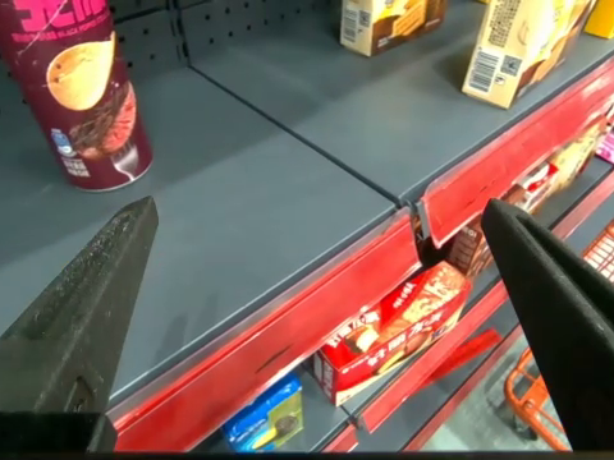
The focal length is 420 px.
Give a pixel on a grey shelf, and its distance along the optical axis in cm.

(260, 192), 28.4 centimeters

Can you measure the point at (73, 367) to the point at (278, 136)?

Just about 27.1 centimeters.

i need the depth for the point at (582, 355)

Around 8.5 centimeters.

